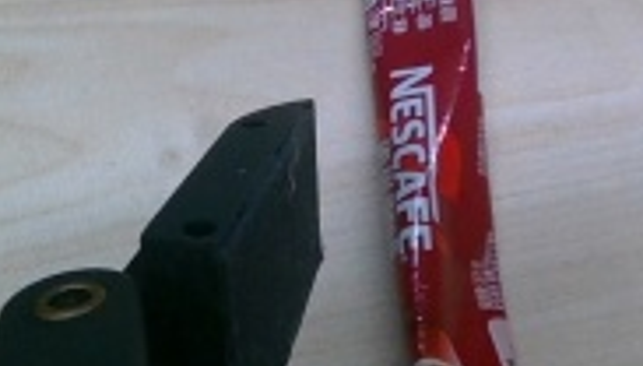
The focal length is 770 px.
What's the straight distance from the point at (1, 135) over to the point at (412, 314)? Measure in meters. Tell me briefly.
The distance separating the point at (1, 135) and the point at (412, 314) is roughly 0.087 m.
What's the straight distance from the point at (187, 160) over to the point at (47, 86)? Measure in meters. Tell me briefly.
The distance separating the point at (187, 160) and the point at (47, 86) is roughly 0.034 m.
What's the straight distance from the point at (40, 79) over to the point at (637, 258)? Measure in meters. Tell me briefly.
The distance separating the point at (40, 79) and the point at (637, 258) is roughly 0.123 m.
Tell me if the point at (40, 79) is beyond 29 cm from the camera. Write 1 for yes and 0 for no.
0
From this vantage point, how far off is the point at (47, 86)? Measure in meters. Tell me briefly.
Looking through the camera, the point at (47, 86) is about 0.163 m away.
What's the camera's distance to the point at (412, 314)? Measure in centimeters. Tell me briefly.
From the lens, the point at (412, 314) is about 12.8 cm away.
